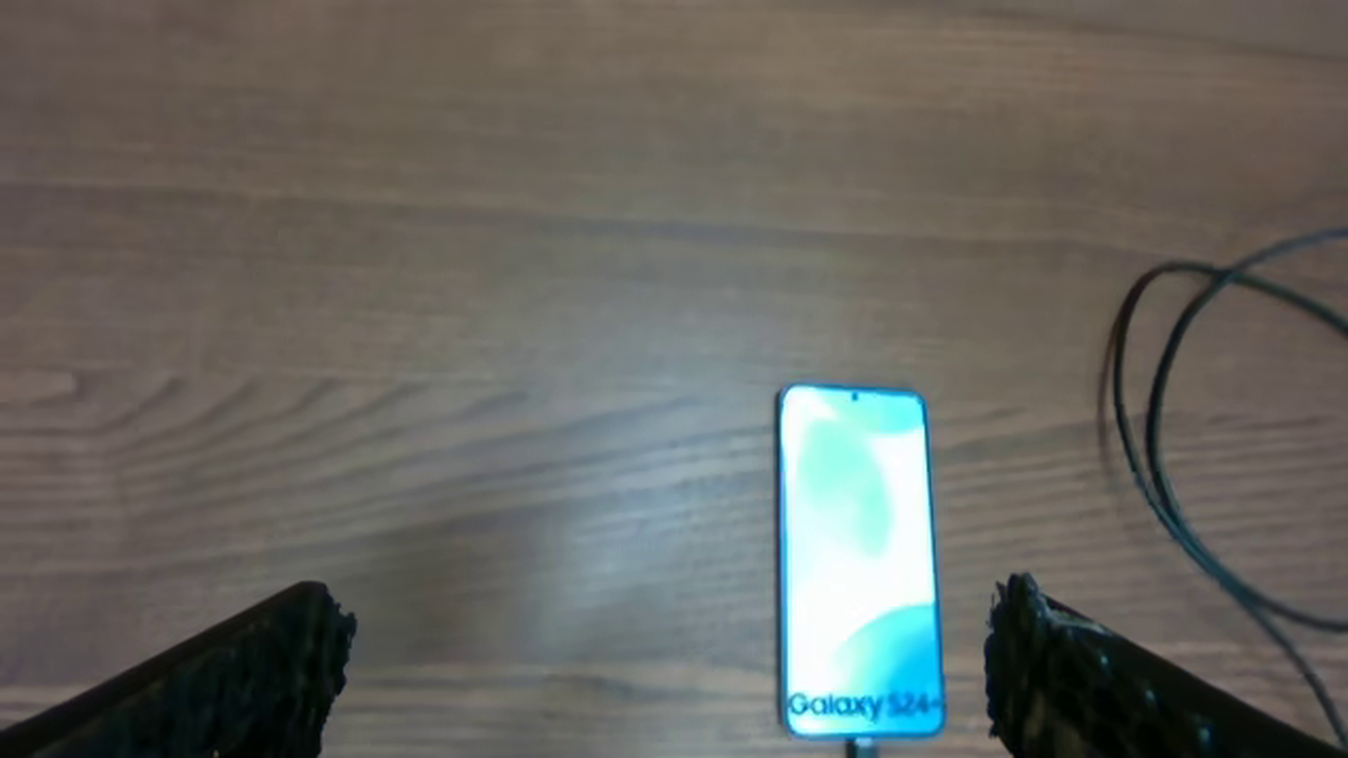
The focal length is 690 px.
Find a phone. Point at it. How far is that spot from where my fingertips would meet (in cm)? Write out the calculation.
Where the fingertips would meet: pixel (669, 622), depth: about 9.5 cm
Phone: pixel (864, 672), depth: about 30.3 cm
Ahead = object depth - fingertip depth = 30.3 - 9.5 = 20.8 cm
Right of the fingertips: about 8.5 cm
Down from the fingertips: about 9.6 cm
Straight-line distance = sqrt(ahead^2 + right^2 + down^2) = sqrt(20.8^2 + 8.5^2 + 9.6^2) = 24.4 cm
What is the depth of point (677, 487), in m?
0.32
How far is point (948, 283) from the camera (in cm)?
37.3
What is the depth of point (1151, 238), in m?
0.41
